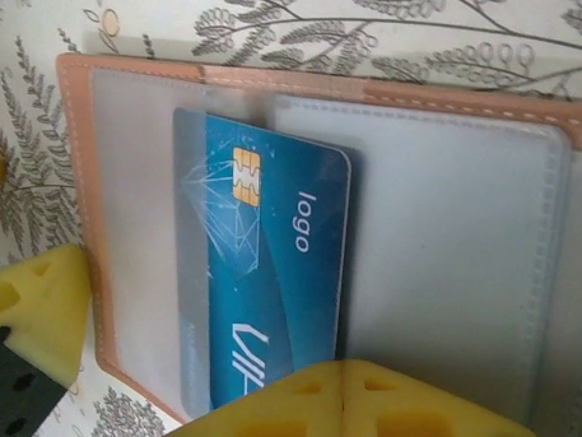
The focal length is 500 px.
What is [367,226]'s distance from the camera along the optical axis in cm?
9.6

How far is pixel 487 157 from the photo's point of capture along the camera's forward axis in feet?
0.259

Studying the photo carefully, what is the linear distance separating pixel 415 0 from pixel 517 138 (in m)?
0.030

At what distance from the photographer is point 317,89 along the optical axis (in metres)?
0.099

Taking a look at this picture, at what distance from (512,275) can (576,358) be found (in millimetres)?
16

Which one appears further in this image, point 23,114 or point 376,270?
point 23,114

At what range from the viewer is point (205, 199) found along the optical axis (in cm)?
12.2

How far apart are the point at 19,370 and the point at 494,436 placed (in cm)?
12.8

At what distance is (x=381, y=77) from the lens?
90 mm

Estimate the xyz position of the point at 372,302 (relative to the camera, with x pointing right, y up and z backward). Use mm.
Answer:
(16, -17, -99)

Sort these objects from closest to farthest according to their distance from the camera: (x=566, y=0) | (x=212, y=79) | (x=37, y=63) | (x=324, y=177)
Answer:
(x=566, y=0), (x=324, y=177), (x=212, y=79), (x=37, y=63)

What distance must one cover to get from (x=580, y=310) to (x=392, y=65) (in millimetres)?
52

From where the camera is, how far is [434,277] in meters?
0.090

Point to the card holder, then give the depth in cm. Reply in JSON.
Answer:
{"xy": [461, 261], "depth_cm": 8.6}

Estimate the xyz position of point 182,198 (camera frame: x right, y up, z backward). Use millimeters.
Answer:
(-27, 5, -130)

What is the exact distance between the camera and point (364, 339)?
0.338 ft

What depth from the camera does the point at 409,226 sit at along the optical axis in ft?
0.297

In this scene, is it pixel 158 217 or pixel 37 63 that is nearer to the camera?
pixel 158 217
